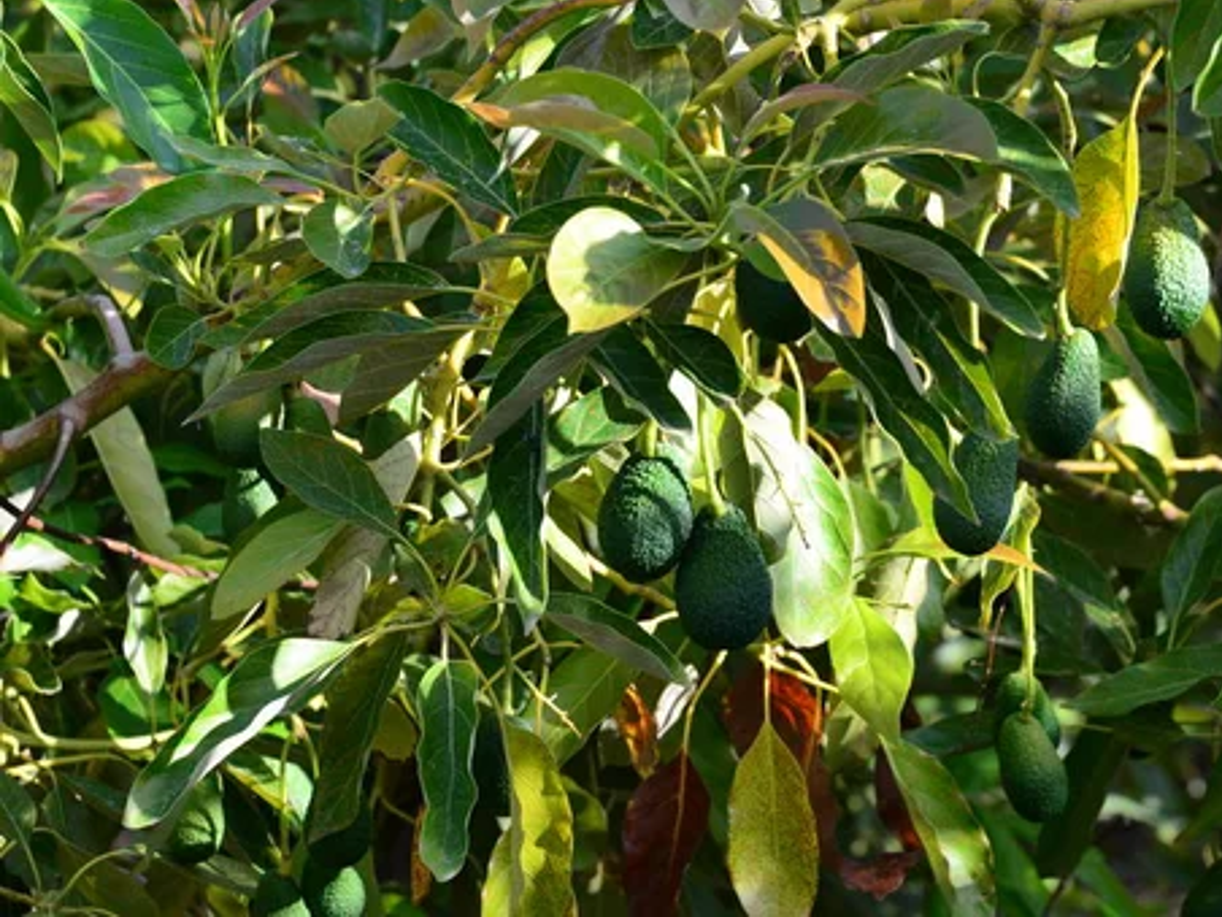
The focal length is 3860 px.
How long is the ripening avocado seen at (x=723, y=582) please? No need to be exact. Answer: 0.1m
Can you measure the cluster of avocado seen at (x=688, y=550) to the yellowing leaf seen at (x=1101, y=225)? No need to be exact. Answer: 0.4m
